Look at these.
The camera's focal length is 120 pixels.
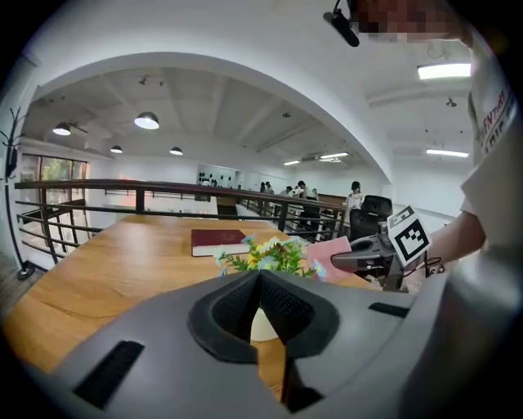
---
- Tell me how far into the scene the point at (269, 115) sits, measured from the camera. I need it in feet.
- 11.3 ft
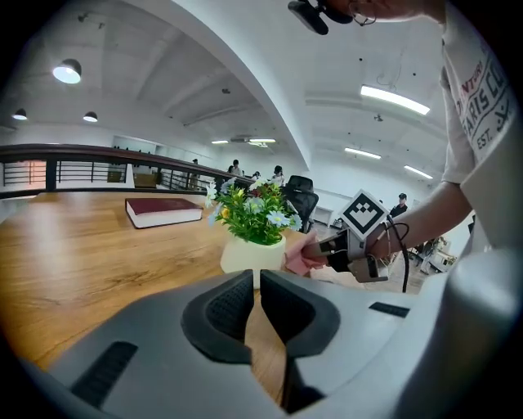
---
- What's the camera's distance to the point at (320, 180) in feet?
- 15.9 ft
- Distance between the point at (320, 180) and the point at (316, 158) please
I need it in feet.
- 3.2 ft
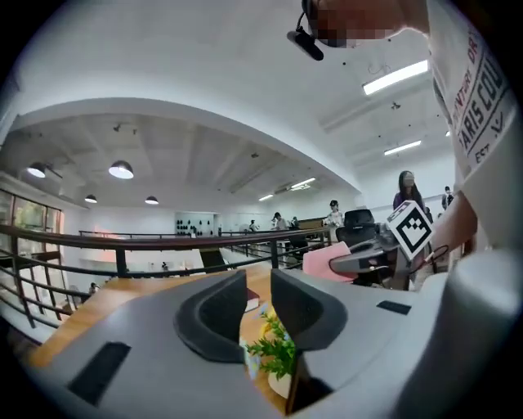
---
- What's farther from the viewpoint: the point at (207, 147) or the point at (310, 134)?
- the point at (207, 147)
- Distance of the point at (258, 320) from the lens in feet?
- 1.0 ft
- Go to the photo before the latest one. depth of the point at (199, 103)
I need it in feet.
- 11.0 ft
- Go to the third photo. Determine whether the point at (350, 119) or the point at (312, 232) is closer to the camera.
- the point at (312, 232)
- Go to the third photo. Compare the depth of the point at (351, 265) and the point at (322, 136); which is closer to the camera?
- the point at (351, 265)
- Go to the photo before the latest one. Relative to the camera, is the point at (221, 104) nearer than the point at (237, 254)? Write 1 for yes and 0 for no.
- 0
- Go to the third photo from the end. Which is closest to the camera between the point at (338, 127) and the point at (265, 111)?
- the point at (338, 127)
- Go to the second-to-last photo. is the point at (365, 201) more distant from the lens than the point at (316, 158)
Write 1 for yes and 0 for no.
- 0
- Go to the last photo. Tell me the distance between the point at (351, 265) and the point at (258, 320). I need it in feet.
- 1.0 ft
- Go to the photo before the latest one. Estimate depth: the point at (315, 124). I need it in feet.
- 10.9 ft
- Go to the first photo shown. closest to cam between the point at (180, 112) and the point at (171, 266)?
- the point at (171, 266)
